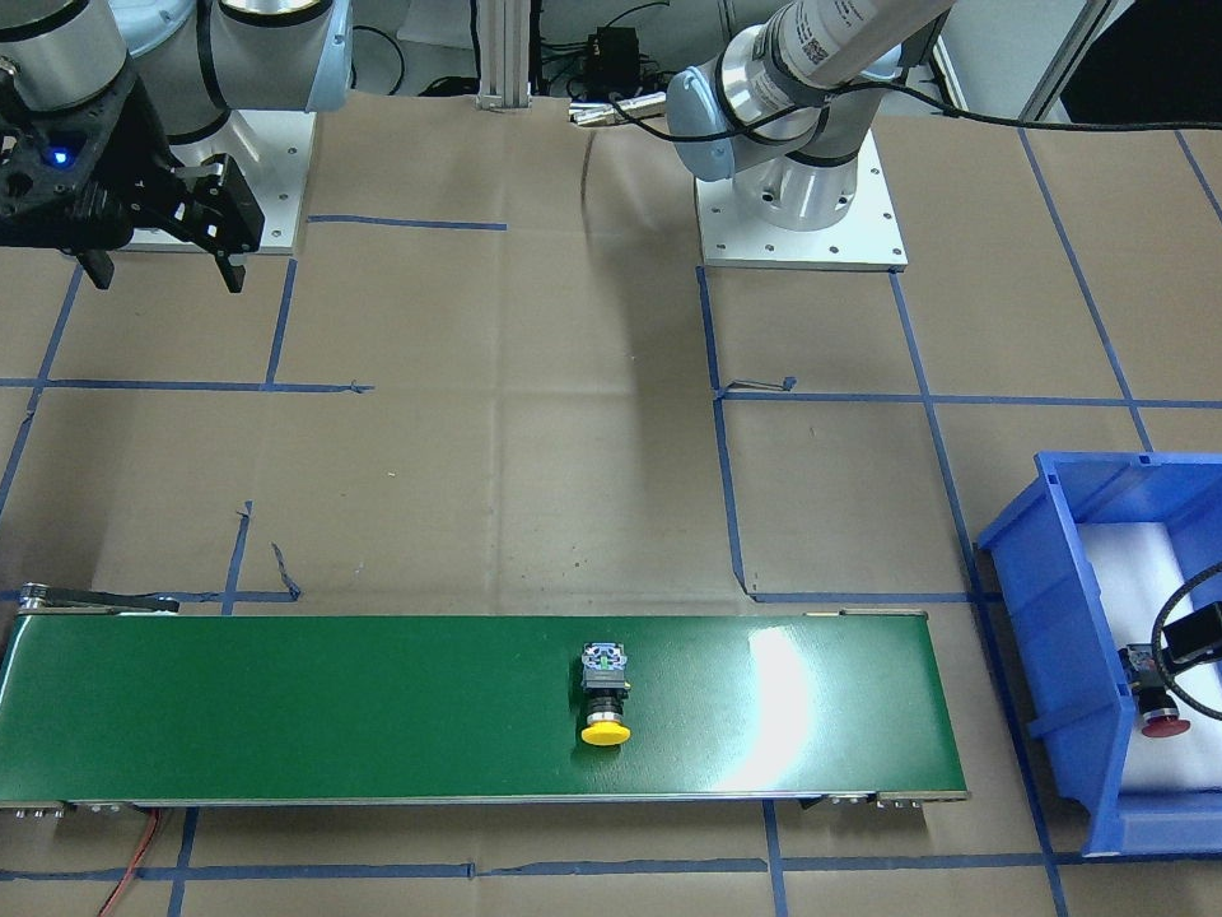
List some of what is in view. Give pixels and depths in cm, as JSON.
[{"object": "aluminium frame post", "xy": [504, 26], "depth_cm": 108.8}, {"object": "red black power wire", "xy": [144, 848], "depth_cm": 72.7}]
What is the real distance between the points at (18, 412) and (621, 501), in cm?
64.3
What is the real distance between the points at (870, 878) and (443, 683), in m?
0.394
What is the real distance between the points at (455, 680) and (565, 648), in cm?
9.7
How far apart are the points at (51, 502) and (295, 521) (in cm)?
24.0
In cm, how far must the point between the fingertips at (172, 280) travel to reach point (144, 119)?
15.0
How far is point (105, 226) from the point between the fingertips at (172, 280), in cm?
17.2
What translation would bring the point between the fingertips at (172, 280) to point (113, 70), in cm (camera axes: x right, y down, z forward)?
4.2, -7.5, -16.2
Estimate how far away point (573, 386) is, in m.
0.986
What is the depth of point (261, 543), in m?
0.871
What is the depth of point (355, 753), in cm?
71.3
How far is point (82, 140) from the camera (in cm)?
46.9
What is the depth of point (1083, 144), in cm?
121.5
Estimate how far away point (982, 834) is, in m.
0.767
